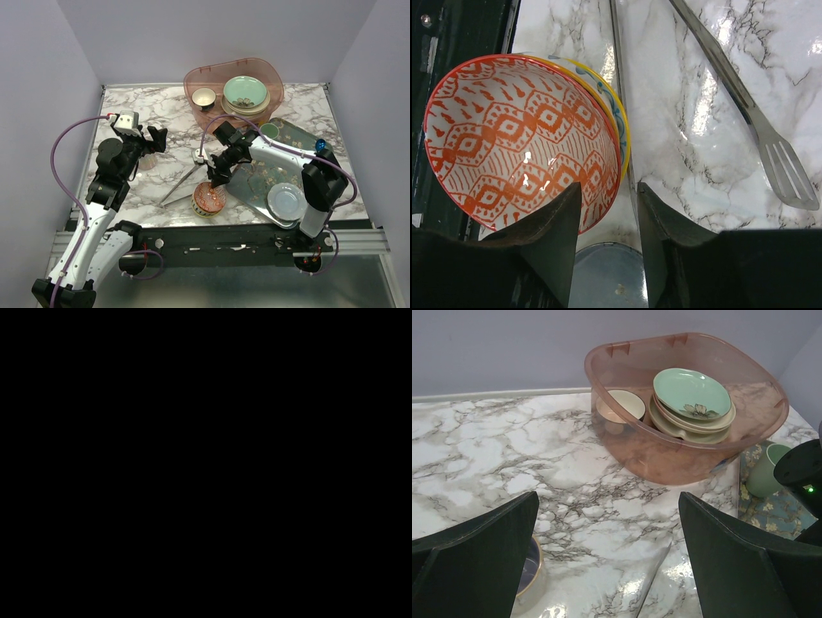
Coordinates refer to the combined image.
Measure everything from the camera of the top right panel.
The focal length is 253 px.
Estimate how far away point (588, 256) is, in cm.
23.3
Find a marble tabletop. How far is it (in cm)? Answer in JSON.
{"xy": [713, 109], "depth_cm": 21.1}
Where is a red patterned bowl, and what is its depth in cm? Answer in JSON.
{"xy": [521, 148], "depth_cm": 18.9}
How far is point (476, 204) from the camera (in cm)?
16.8
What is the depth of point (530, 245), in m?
0.064
